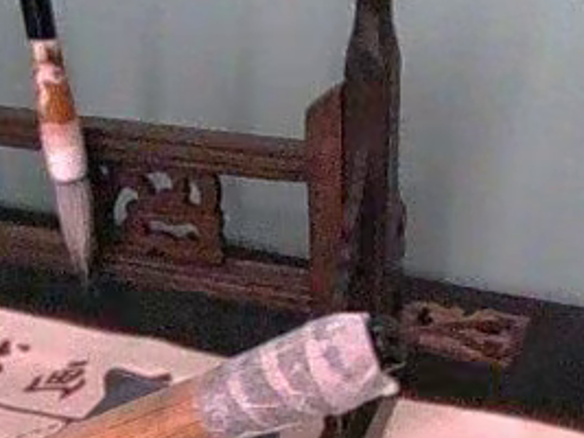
Input: For this photo, is pixel (x=106, y=268) or pixel (x=248, y=49) closer to the camera?
Output: Pixel (x=106, y=268).
Input: So how far away from us is pixel (x=410, y=145) in this picture? Use m.
Output: Approximately 0.378 m.
Input: Report the depth value at pixel (x=86, y=167). Use m.
Output: Approximately 0.291 m.
Input: What distance is pixel (x=62, y=379) from the camera at? Use m.
Output: Approximately 0.344 m.
